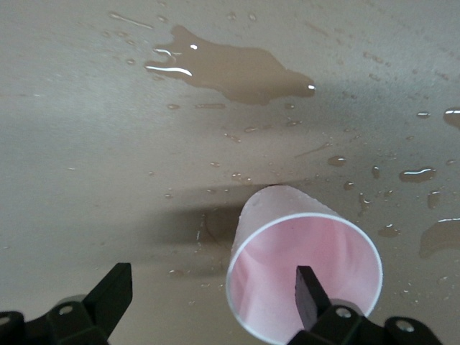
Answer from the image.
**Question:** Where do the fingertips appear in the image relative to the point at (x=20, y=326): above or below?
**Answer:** above

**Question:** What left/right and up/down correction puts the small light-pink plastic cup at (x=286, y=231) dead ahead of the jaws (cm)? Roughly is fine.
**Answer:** right 5 cm, up 1 cm

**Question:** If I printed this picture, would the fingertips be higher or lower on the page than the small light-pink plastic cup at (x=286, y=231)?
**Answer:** lower

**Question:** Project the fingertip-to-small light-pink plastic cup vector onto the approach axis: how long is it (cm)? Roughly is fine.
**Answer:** roughly 5 cm

